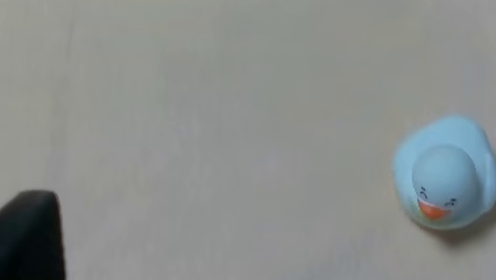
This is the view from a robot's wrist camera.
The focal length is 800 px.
> Should a centred tool travel away from or towards the left side of the frame to grab the duck?
Away from
> Splitting the photo down the middle, which half would be safe to throw away if the duck is needed, left or right?
Left
